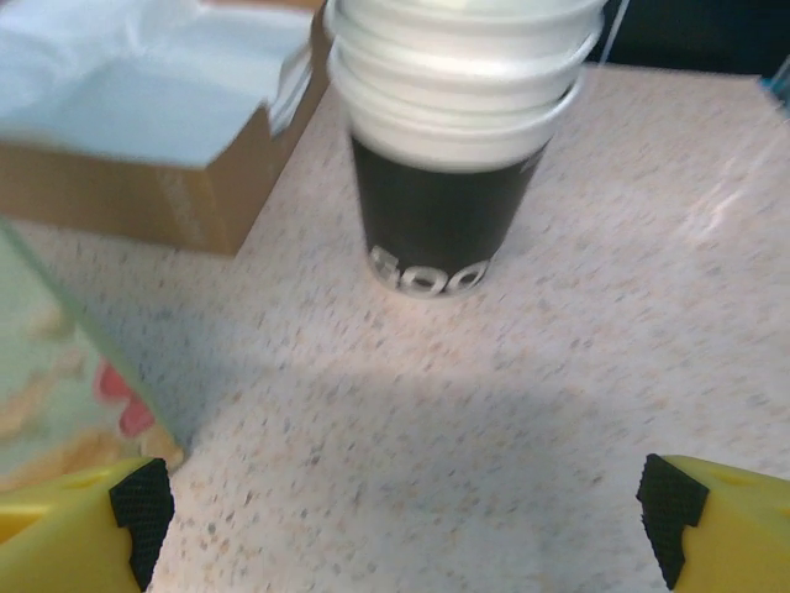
Aiming the tool tip at the cardboard napkin box seen at (204, 209) without moving forward requires 9.2cm to the left and 1.1cm up.
To be level with the cardboard napkin box seen at (204, 209), the gripper must still advance 15.3cm.
